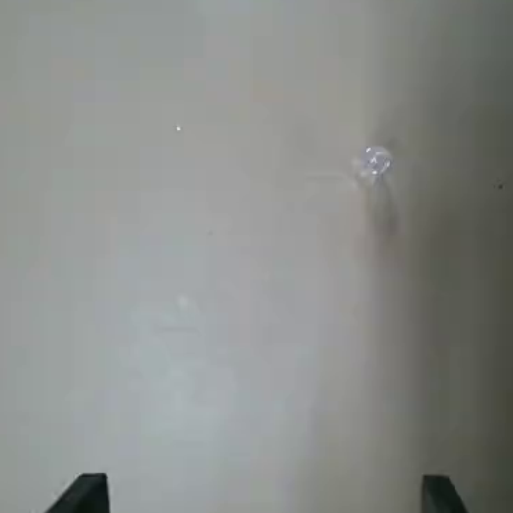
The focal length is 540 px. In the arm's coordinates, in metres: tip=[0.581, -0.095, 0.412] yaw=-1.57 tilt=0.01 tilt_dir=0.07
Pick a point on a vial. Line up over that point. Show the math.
Vial: at (374, 162)
Where the gripper would land: (296, 309)
Offset right in the picture ≈ 0.080 m
Offset up in the picture ≈ 0.152 m
Picture right, in the arm's axes = (cos(yaw), sin(yaw)) = (cos(-1.57), sin(-1.57)) = (0.001, -1.000)
Picture up, in the arm's axes = (-sin(yaw), cos(yaw)) = (1.000, 0.001)
Move = offset right × picture right + offset up × picture up = 0.080 × (0.001, -1.000) + 0.152 × (1.000, 0.001) = (0.152, -0.080) m
Target = tip + move = (0.581, -0.095) + (0.152, -0.080) = (0.733, -0.175) m
Length of the move = √(0.152² + (-0.080)²) = 0.172 m
Lined up before moving (within 0.02 m)? 0.172 ≥ 0.02, so no
